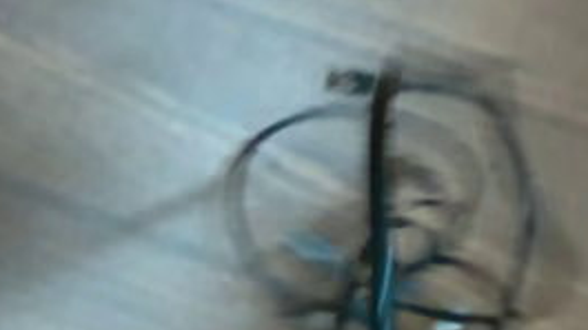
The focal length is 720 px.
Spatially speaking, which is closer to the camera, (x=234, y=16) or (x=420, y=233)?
(x=234, y=16)

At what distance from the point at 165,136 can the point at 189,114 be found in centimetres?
1.9

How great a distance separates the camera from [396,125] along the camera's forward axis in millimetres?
455

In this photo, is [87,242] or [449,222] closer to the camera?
[87,242]

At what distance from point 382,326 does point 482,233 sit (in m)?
0.093

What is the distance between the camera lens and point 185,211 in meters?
0.420

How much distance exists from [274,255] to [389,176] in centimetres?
8.9

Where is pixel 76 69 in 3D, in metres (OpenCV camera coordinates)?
(-0.116, -0.051, 0.396)

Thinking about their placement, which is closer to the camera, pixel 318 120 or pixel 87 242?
pixel 87 242

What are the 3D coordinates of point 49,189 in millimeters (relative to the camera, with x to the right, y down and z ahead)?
(-131, 13, 396)

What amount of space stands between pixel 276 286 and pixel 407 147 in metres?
0.121

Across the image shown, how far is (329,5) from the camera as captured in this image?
0.435m

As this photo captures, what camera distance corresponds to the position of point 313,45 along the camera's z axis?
17.10 inches

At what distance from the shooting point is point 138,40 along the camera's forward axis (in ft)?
1.325

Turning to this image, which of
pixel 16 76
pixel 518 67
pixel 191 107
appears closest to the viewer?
pixel 16 76

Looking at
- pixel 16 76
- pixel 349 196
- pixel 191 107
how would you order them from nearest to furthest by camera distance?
pixel 16 76 < pixel 191 107 < pixel 349 196

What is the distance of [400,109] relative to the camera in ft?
1.494

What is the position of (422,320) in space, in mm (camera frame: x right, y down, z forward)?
(86, 103, 473)

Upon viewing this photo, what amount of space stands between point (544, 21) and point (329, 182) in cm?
18.7

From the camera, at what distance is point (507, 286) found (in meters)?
0.491

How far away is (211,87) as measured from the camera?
0.418 meters

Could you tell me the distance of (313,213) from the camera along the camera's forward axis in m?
0.443

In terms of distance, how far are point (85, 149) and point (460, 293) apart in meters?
0.258
